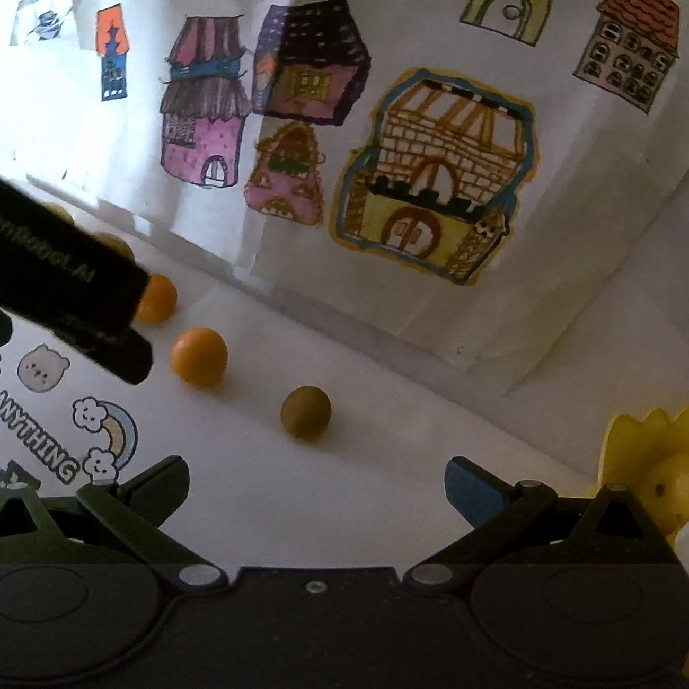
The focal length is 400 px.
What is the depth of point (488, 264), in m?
0.176
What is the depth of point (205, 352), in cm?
21.0
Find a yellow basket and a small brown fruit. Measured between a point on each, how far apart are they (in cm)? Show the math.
Yellow basket: at (630, 440), depth ≈ 13.5 cm
Small brown fruit: at (305, 412), depth ≈ 20.8 cm
Difference in the image plane ≈ 14.8 cm
Depth difference = 20.8 - 13.5 = 7.3 cm
Straight-line distance = √(difference in the image plane² + depth difference²) = √(14.8² + 7.3²) = 16.5 cm
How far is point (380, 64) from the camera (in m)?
0.135
